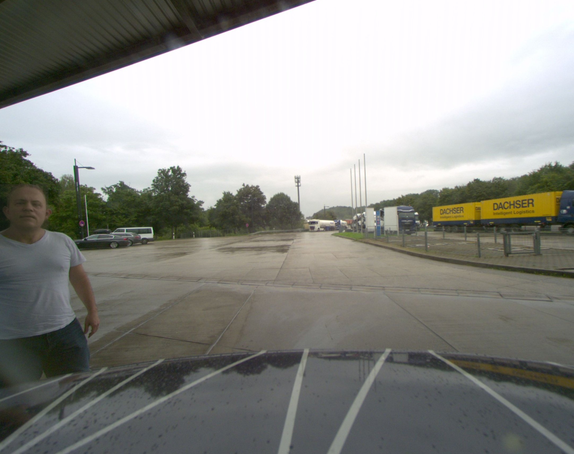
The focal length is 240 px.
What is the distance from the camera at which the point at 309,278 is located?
7.63 m

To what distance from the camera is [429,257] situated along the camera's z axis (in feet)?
32.3

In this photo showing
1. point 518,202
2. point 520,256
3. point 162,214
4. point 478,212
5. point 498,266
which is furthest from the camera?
point 162,214

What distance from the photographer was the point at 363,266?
9.22m

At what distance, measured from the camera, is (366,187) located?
28368mm

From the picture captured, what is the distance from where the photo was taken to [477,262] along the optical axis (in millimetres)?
8178

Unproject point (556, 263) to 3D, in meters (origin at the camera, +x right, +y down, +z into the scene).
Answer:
(8.80, 1.17, 7.17)

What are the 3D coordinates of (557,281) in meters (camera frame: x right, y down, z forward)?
(6.99, 1.42, 5.67)

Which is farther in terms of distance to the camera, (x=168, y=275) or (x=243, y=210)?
(x=243, y=210)

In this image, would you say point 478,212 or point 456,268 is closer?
point 456,268

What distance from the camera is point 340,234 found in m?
35.6

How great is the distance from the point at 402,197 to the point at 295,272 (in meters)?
76.7

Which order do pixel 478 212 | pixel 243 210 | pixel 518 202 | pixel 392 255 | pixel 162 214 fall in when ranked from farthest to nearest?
pixel 243 210
pixel 162 214
pixel 478 212
pixel 518 202
pixel 392 255

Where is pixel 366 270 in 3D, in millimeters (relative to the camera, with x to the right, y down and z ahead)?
(2882, 1571, 8514)

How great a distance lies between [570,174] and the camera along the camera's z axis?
32.2 m

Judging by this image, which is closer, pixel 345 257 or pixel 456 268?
pixel 456 268

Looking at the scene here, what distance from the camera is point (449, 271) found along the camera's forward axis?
7.76m

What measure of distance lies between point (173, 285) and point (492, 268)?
10.1 metres

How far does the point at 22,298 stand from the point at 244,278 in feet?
21.2

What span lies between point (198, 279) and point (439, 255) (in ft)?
32.4

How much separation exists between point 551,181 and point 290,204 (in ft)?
164

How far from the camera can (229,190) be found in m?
57.1

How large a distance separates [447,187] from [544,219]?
127 feet
